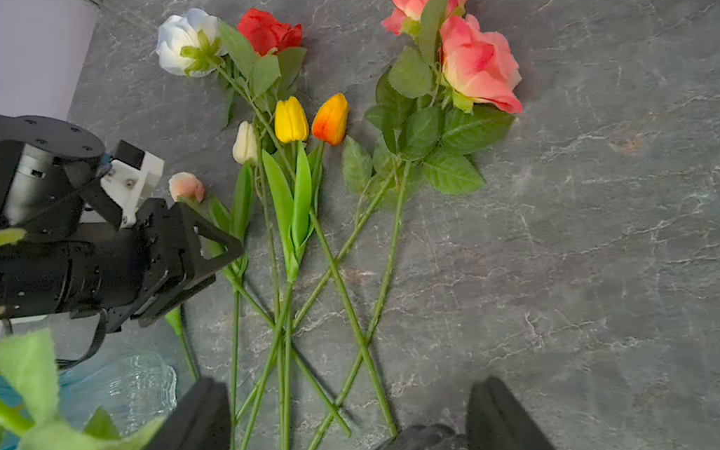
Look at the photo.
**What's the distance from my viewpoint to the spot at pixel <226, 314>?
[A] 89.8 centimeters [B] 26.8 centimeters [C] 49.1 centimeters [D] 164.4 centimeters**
C

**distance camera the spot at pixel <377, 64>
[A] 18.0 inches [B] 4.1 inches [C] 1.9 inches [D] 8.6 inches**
A

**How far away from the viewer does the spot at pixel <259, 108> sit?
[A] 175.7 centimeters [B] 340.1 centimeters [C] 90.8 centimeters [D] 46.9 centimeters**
D

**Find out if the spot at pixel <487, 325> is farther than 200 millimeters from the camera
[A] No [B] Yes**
B

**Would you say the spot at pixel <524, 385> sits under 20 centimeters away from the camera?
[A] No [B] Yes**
A

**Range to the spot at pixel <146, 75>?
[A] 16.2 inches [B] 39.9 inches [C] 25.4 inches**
C

